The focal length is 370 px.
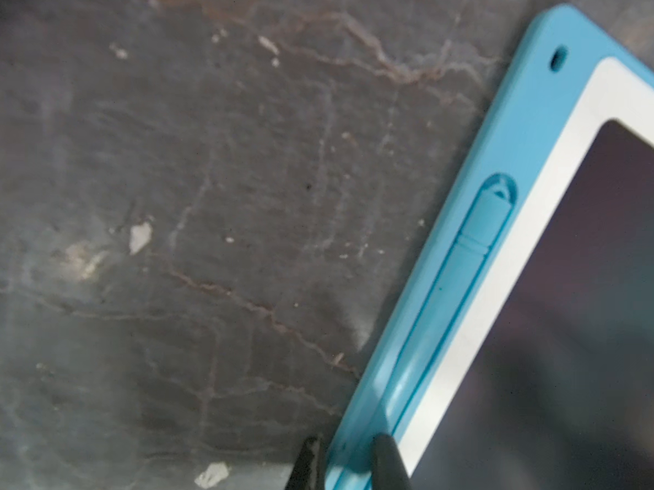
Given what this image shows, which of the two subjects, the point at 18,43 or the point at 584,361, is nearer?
the point at 18,43

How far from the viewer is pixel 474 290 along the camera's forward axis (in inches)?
3.27

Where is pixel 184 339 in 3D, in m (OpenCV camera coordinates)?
(-0.030, 0.019, 0.079)

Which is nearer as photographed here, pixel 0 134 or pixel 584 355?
pixel 0 134

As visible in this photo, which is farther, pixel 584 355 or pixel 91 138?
pixel 584 355

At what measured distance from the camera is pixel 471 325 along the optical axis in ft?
0.281

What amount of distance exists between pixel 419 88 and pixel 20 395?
0.098m

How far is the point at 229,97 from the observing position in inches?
2.66

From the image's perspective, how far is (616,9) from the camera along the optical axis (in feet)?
0.239

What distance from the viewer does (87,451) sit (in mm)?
82

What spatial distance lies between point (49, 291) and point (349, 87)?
67 mm

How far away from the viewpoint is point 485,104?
0.244ft

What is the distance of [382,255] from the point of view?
0.080 meters

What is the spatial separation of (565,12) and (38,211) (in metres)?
0.103

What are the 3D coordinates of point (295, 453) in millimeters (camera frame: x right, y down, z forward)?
(-8, 49, 92)

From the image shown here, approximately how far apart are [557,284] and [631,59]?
1.85 inches

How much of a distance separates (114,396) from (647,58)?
13.2cm

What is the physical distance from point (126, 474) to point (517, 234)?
102 mm

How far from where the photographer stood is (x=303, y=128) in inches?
2.79

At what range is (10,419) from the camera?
0.255 ft

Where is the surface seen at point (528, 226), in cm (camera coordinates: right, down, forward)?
(4.5, -0.4, 8.1)
